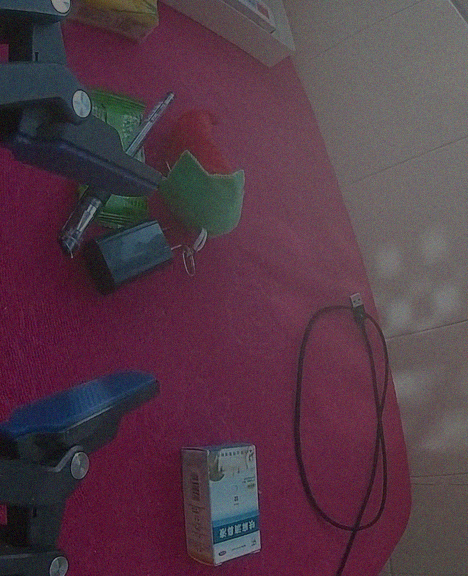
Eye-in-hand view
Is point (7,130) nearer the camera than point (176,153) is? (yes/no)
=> yes
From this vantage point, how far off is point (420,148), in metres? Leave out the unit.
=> 0.374
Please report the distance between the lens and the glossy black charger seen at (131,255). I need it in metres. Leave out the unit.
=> 0.185
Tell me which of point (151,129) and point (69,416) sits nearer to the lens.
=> point (69,416)
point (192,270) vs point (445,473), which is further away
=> point (445,473)
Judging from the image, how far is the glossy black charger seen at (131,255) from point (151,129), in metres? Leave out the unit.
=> 0.089
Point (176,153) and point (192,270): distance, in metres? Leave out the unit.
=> 0.076
